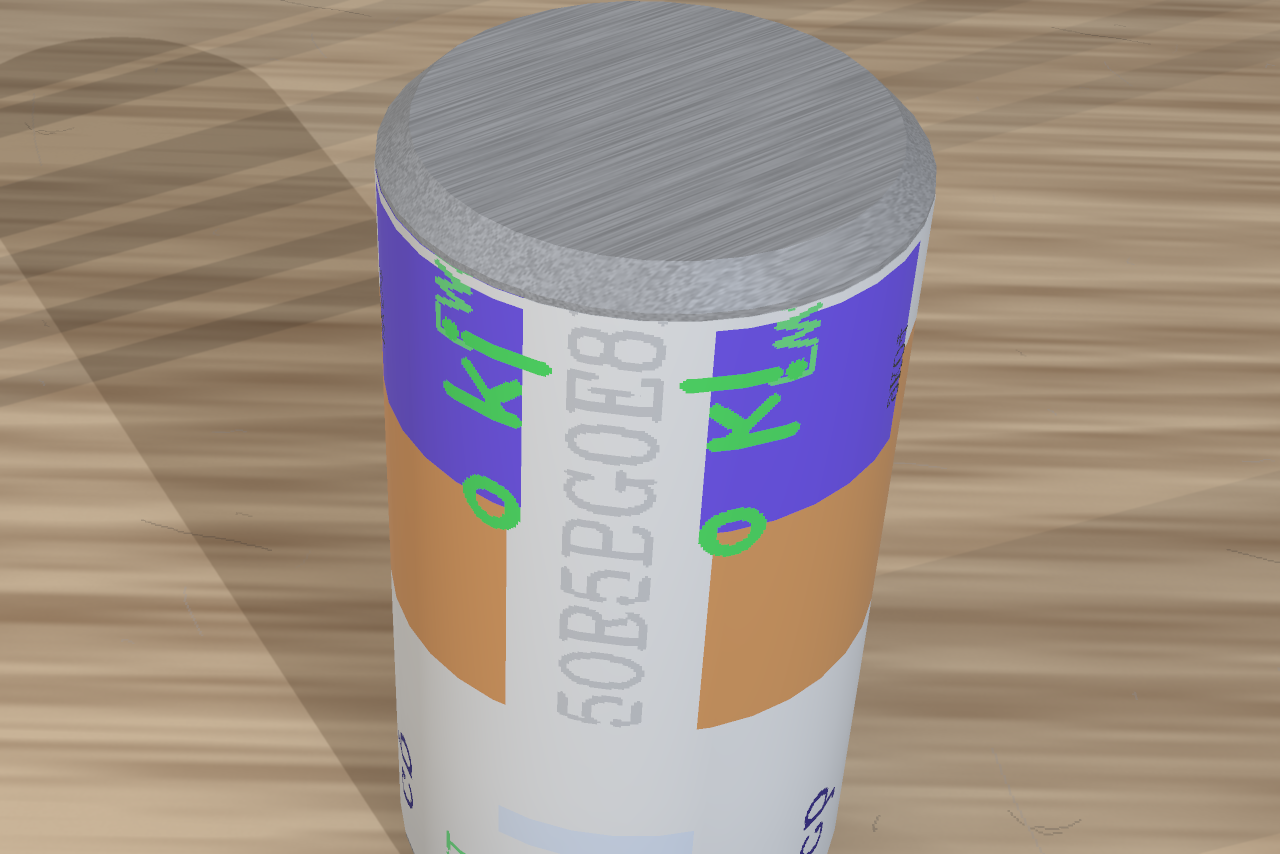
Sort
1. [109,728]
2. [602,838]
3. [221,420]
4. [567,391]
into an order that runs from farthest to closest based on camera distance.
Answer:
[221,420]
[109,728]
[602,838]
[567,391]

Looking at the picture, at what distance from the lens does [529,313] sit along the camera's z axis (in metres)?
0.22

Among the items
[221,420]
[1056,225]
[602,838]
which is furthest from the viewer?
[1056,225]

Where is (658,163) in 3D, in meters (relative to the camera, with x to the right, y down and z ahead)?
(0.002, -0.030, 0.236)

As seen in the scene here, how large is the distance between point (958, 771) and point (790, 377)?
121 mm

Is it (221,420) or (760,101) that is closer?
(760,101)

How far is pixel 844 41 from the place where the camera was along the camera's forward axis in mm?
512

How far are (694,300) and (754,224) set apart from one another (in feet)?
0.04

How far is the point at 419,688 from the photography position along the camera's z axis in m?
0.28

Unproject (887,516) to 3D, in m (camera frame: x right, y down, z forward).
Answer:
(0.045, 0.016, 0.376)

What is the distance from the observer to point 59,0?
0.51 meters

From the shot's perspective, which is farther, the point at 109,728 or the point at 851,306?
the point at 109,728

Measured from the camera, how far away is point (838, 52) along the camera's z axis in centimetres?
25.8

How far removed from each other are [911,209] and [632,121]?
34 millimetres

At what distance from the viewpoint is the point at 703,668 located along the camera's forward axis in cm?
25.6

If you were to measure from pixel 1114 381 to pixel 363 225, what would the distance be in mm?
158

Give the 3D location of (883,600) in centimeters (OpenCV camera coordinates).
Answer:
(4.2, 3.0, 35.9)

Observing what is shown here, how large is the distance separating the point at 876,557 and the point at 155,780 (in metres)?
0.12

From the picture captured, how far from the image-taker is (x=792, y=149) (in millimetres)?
240

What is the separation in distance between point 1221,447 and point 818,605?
163 mm

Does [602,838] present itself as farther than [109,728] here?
No

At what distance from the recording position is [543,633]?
0.832ft

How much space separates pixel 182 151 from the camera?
0.46 meters
